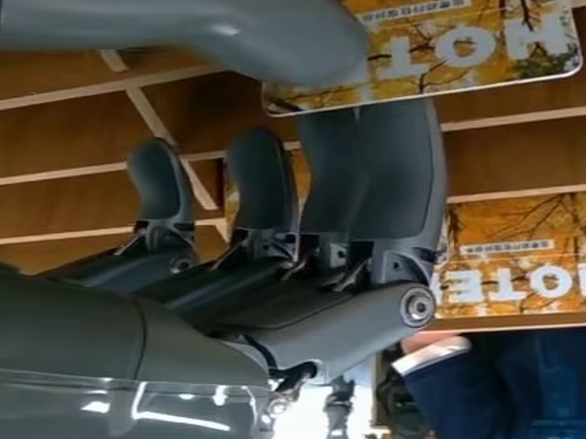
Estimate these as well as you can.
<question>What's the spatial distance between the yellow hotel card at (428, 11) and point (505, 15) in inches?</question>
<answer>0.6 inches</answer>
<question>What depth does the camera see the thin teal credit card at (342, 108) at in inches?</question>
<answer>Not in the image</answer>
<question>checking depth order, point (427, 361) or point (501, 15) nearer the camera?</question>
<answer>Point (501, 15)</answer>
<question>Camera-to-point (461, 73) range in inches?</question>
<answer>4.4 inches</answer>
